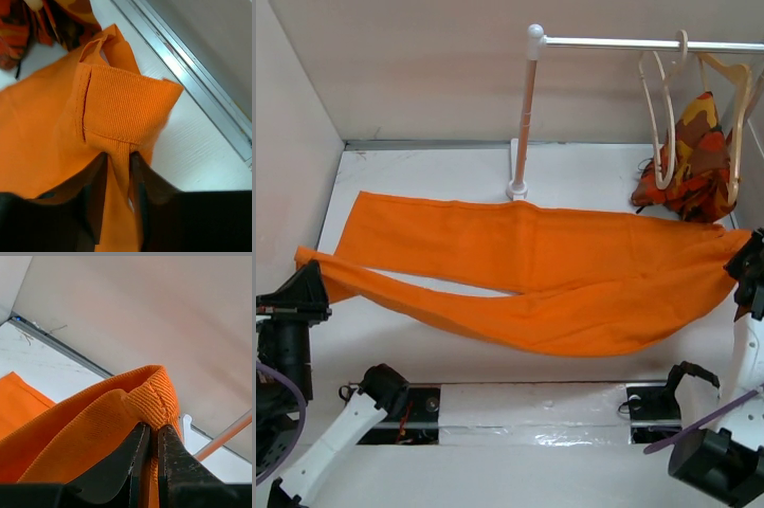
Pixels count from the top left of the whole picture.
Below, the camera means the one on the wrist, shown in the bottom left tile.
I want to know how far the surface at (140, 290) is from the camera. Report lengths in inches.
30.0

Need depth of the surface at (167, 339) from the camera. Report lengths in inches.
32.4

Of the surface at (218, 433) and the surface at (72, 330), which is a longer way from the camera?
surface at (218, 433)

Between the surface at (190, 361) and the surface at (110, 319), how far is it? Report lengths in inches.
9.3

